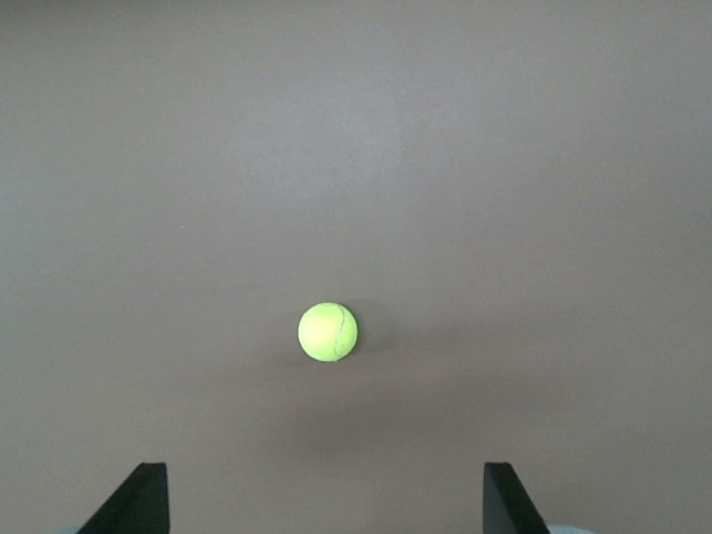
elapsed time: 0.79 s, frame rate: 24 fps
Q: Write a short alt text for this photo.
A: A bright yellow-green tennis ball sits on a plain grey-brown surface, with two dark gripper fingers at the bottom edge.
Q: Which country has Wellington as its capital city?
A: Wellington is the capital of New Zealand.
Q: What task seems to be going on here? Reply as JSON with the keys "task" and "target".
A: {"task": "likely reaching to pick up an object", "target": "tennis ball"}
Q: Would you say the ball at column 328, row 332 lies more than 40 cm from where the camera is? Return a boolean.
A: True
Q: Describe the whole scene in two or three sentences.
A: A single yellow-green tennis ball rests on a smooth, plain grey-brown surface. Two dark gripper fingers poke in from the bottom edge, one on the left and one on the right. Soft shadows fall on the surface near the ball, and nothing else is lying on it.
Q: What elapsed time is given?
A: 0.79 s
